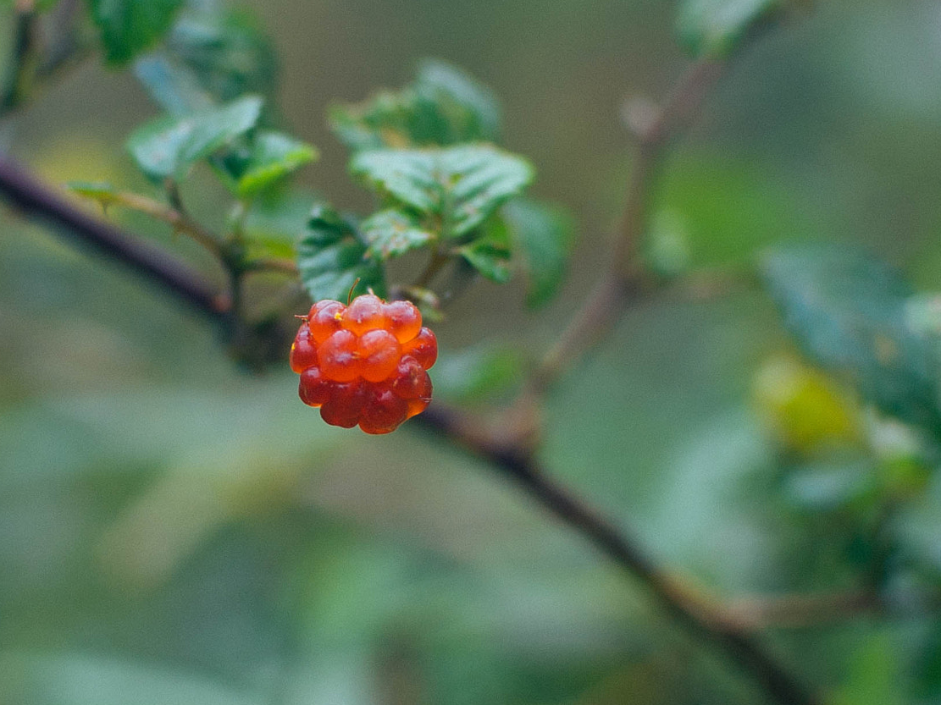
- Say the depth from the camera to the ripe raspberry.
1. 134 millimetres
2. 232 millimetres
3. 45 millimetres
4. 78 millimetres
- 1.
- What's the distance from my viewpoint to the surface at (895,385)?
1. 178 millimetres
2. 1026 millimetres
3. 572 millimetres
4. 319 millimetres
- 1.
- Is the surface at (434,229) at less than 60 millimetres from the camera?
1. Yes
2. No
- 2.
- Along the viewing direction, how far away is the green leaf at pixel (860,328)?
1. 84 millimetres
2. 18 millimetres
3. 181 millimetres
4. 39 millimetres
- 3.
